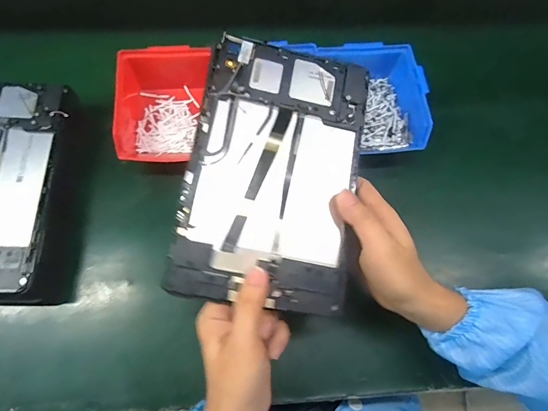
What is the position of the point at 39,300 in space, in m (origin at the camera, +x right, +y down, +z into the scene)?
(-0.246, 0.100, 0.337)

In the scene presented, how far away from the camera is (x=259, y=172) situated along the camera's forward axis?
298 mm

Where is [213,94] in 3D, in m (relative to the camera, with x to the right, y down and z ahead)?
(-0.055, -0.100, 0.305)

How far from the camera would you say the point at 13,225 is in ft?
1.075

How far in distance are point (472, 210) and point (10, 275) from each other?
139.5 centimetres

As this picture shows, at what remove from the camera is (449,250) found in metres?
1.282

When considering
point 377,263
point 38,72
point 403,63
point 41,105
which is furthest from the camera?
point 38,72

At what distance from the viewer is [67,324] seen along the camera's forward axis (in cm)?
35.0

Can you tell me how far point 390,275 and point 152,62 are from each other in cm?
37.0

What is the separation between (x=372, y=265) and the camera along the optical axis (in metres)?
0.290

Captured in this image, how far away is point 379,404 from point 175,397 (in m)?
0.287

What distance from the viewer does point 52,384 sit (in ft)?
1.076

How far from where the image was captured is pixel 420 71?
0.416m

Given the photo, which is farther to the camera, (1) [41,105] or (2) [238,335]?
(1) [41,105]

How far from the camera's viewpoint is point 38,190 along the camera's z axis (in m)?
0.343

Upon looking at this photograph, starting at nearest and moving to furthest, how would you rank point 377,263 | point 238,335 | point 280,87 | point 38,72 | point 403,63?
1. point 238,335
2. point 377,263
3. point 280,87
4. point 403,63
5. point 38,72

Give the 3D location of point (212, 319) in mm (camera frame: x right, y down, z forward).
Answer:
(-52, 97, 277)

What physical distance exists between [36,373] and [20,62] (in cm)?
43.5

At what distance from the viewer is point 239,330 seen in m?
0.259

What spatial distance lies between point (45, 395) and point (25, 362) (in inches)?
1.67

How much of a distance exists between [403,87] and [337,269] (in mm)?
279

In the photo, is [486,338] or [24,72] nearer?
[486,338]

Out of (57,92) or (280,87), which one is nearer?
(280,87)
